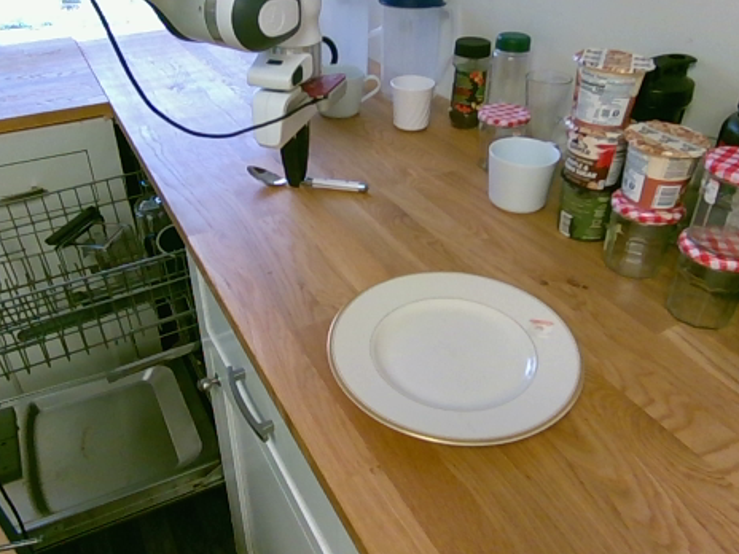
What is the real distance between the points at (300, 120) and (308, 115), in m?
0.031
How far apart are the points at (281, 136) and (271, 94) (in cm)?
5.6
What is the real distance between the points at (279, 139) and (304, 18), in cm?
16.1
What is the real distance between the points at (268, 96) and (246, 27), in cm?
10.8
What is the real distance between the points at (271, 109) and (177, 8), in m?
0.167
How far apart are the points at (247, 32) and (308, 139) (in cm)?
24.6
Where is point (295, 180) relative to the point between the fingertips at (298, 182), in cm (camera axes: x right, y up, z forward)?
-0.2, 0.0, -2.8
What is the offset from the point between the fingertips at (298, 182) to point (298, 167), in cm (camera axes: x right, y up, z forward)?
0.4, 1.8, -4.0
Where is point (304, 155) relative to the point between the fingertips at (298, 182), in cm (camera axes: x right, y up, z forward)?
1.1, 4.1, -1.2
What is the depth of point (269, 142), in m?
0.832
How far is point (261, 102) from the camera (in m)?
0.814
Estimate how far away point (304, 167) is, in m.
0.972
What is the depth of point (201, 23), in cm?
75.2
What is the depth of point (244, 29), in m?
0.725
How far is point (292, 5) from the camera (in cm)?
75.4
